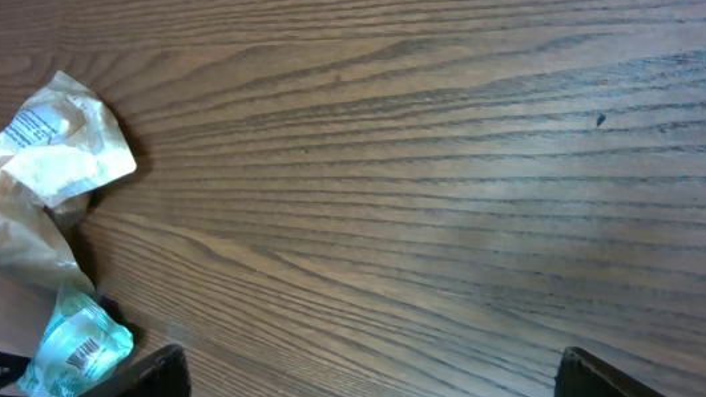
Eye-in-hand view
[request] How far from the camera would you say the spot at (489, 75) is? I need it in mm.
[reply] About 189 mm.
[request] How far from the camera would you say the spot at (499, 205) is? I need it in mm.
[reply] About 189 mm.
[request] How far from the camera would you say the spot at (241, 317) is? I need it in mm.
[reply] About 275 mm.
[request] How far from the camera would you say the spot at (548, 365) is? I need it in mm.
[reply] About 181 mm.
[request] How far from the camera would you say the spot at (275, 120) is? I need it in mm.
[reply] About 252 mm.
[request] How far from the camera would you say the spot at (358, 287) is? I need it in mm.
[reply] About 229 mm.
